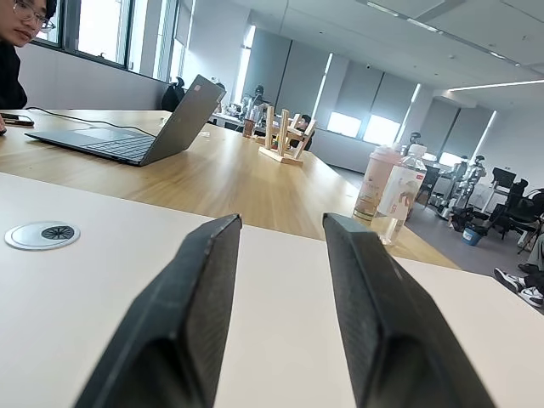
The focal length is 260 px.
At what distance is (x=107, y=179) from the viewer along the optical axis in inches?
17.91

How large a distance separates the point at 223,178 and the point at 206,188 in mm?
124

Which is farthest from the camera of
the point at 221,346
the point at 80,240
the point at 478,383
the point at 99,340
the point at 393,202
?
the point at 393,202

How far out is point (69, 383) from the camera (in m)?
0.16

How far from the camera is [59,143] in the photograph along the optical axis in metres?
0.54

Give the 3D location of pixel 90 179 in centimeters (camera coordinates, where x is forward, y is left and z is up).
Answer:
(43.5, 31.2, 5.9)

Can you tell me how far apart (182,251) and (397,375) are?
0.06m

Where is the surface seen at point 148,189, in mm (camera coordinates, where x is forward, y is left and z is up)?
(465, 229, 44)

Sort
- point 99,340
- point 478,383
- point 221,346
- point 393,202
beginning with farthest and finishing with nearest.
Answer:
1. point 393,202
2. point 99,340
3. point 221,346
4. point 478,383

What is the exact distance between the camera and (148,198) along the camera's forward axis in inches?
17.13

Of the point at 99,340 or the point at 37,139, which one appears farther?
the point at 37,139

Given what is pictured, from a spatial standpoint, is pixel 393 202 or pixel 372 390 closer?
pixel 372 390

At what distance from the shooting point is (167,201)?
17.49 inches

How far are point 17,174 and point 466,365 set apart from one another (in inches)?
21.44

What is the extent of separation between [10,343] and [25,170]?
1.139 ft

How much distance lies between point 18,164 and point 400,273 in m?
0.57

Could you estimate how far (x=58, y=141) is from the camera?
538mm

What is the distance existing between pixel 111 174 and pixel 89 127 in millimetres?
415

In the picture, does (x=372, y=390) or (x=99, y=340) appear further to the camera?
(x=99, y=340)

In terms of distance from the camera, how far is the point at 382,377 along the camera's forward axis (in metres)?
0.06

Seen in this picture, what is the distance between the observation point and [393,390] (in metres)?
0.06

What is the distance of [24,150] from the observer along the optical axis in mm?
467

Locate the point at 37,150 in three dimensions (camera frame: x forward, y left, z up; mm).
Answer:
(486, 451, 122)
